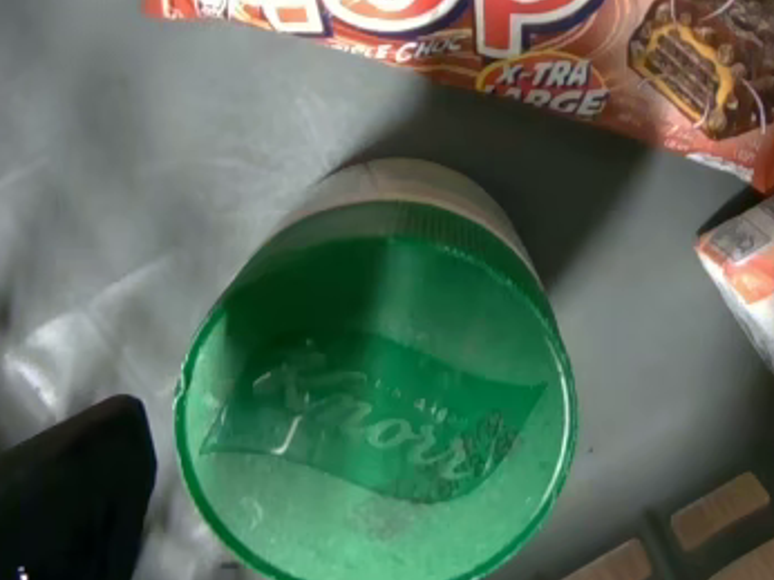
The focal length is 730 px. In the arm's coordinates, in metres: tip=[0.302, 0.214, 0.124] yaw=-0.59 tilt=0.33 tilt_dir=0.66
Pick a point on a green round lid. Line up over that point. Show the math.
Green round lid: pixel (379, 386)
Going straight down, the gripper lands at: (469, 371)
Error right in the image ≈ -0.014 m
Error up in the image ≈ -0.002 m
Image right, in the arm's axes = (cos(yaw), sin(yaw)) = (cos(-0.59), sin(-0.59)) = (0.831, -0.556)
Image up, in the arm's axes = (-sin(yaw), cos(yaw)) = (0.556, 0.831)
Move = error right × image right + error up × image up = -0.014 × (0.831, -0.556) + (-0.002) × (0.556, 0.831) = (-0.013, 0.006) m
New position = tip + move = (0.302, 0.214) + (-0.013, 0.006) = (0.289, 0.220) m
Distance to move = √((-0.013)² + 0.006²) = 0.014 m
Already lined up (within 0.02 m)? 0.014 < 0.02, so yes
